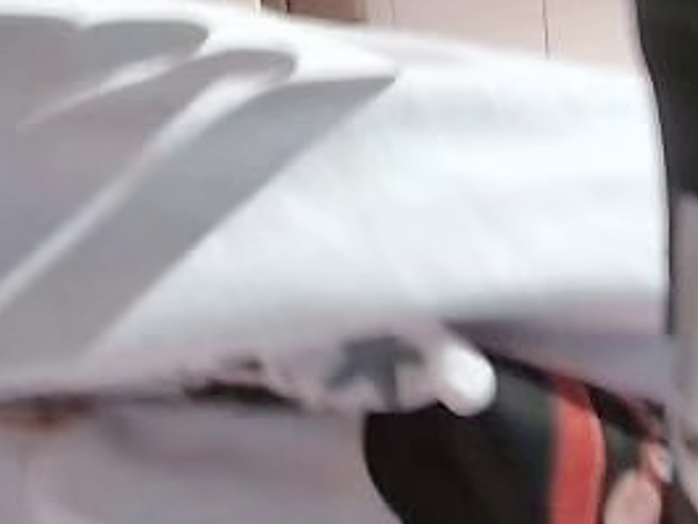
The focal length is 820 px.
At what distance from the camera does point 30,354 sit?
4.47 inches

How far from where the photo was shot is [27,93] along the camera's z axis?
0.108 m

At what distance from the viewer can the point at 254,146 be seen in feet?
0.453

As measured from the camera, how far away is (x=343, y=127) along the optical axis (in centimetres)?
14.3

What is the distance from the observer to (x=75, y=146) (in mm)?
125

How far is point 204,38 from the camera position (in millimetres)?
146

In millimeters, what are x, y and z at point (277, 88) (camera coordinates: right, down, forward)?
(-12, -30, 141)

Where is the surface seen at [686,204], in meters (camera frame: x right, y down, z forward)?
(0.035, -0.006, 0.085)

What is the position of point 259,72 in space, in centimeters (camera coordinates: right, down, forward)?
(-1.6, -3.3, 14.0)

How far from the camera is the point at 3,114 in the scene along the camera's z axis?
10.3cm

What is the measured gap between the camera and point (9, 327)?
0.365 ft

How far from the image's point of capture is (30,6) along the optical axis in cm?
10.8
